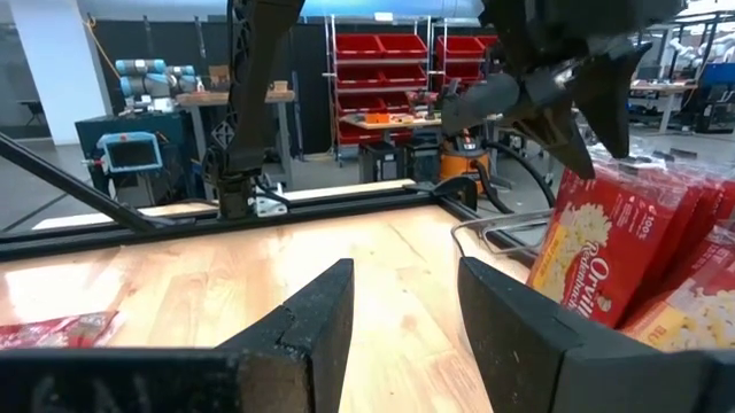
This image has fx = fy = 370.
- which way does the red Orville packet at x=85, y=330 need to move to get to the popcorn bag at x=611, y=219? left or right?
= right
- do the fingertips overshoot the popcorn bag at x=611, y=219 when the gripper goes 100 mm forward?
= No.
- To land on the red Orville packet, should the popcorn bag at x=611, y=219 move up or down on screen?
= down
